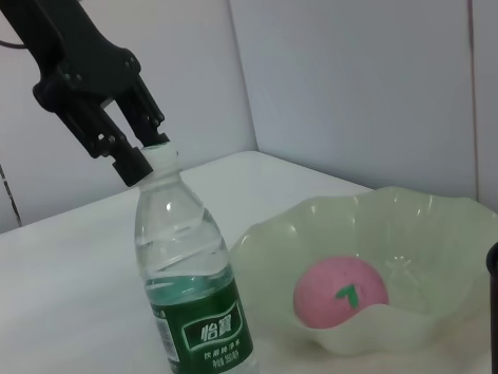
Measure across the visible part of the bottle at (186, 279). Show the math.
Actual size: about 5.5 cm
Edges: (146, 291), (231, 268)
Apparent size = sqrt((231 - 146)^2 + (291 - 268)^2) = 88 px
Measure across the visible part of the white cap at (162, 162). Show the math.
Actual size: about 1.8 cm
Edges: (158, 145), (165, 174)
Apparent size = sqrt((165 - 158)^2 + (174 - 145)^2) = 30 px
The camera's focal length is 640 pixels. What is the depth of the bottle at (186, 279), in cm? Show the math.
Depth = focal length * actual size / apparent size = 640 * 5.5 / 88 = 40.0 cm
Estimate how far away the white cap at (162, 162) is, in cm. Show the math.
Depth = focal length * actual size / apparent size = 640 * 1.8 / 30 = 38.4 cm
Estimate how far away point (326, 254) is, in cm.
57.0
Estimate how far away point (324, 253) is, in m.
0.57
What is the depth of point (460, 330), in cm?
46.4
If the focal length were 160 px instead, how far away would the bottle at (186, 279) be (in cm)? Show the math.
Depth = focal length * actual size / apparent size = 160 * 5.5 / 88 = 10.0 cm
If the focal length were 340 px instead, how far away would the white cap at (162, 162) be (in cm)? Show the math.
Depth = focal length * actual size / apparent size = 340 * 1.8 / 30 = 20.4 cm
